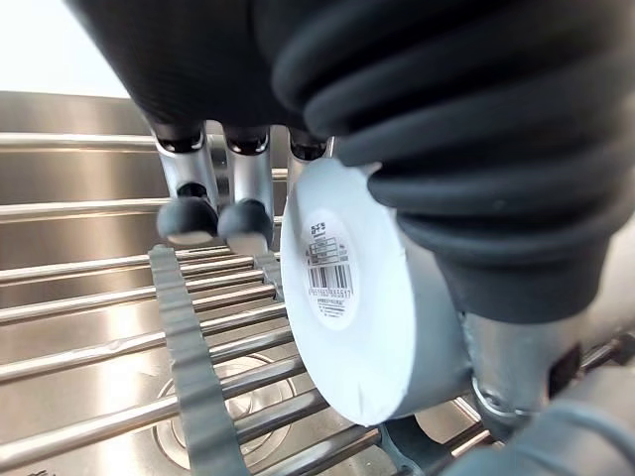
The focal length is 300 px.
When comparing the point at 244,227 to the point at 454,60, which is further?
the point at 244,227

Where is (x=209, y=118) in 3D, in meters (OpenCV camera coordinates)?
(-0.031, -0.034, 0.081)

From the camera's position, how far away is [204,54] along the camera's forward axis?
6.2 centimetres

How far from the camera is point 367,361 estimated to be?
0.280ft

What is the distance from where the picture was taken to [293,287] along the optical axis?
116 millimetres

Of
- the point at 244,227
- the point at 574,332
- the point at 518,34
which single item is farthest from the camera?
the point at 244,227

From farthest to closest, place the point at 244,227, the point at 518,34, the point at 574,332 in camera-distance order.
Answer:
1. the point at 244,227
2. the point at 574,332
3. the point at 518,34

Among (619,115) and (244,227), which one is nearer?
(619,115)

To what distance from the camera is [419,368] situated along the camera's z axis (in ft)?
0.25

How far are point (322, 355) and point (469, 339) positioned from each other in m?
0.05

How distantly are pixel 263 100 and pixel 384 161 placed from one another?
3.5 cm

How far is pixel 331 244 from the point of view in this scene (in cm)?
9.2

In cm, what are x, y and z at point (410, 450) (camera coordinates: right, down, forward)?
(2.7, 6.4, 9.4)

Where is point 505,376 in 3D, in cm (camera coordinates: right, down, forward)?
(4.2, 3.1, 7.0)

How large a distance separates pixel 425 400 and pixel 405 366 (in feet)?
0.05

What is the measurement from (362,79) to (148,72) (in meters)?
0.05

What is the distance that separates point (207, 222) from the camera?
11.7cm

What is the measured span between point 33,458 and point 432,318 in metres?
0.15

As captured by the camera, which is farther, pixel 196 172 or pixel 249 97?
pixel 196 172

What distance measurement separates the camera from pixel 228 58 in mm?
62

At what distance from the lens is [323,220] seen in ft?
0.30

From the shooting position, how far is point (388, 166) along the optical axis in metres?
0.06

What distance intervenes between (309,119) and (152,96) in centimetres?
4.1
